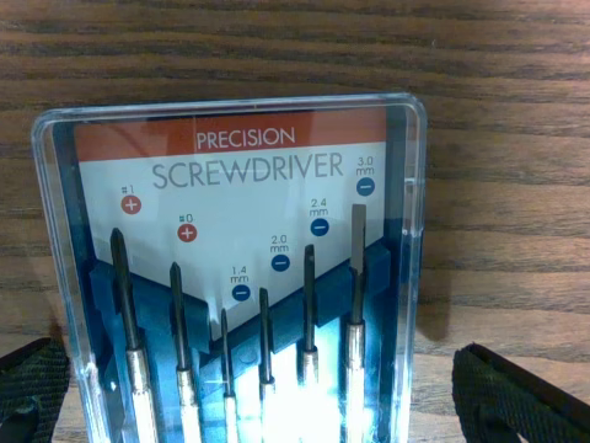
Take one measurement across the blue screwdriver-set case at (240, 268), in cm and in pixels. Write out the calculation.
Real size ≈ 8.4 cm
Opposite edges: (57, 268), (419, 268)
Apparent size = 419 − 57 = 362 px
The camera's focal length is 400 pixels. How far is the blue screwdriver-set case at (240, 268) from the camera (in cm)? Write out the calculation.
Depth = focal length × real size / apparent size = 400 × 8.4 / 362 = 9.3 cm
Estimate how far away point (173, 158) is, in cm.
8.3
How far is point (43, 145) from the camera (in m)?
0.083
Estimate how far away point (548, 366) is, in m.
0.109
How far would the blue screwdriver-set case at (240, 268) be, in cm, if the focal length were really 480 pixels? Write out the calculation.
Depth = focal length × real size / apparent size = 480 × 8.4 / 362 = 11.1 cm
